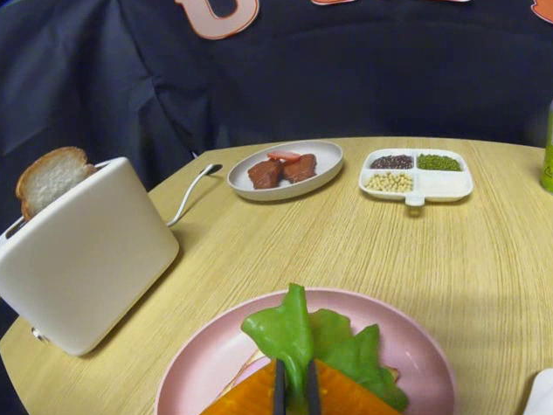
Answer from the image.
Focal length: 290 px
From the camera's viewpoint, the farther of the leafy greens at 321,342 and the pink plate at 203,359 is the pink plate.
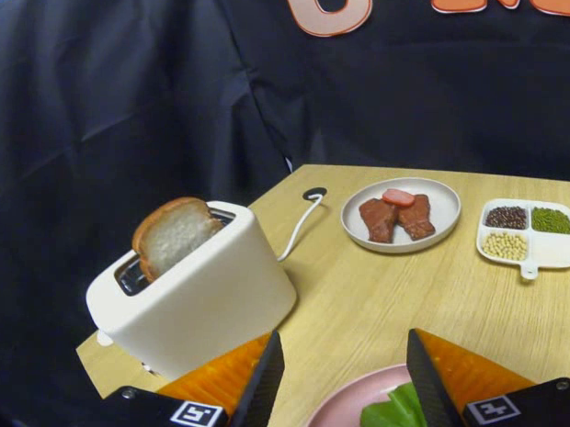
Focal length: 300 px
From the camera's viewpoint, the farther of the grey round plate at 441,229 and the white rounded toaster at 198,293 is the grey round plate.
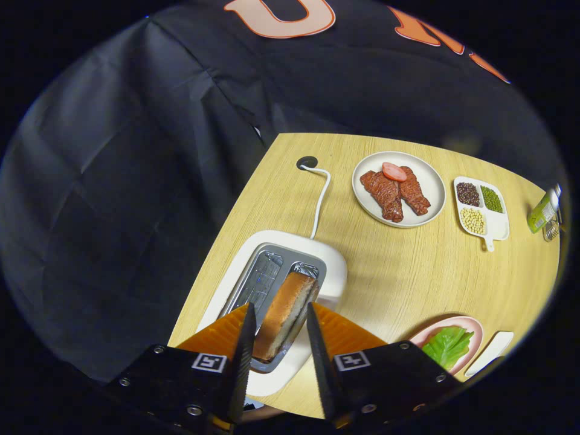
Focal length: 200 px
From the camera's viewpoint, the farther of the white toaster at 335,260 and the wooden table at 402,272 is the wooden table.
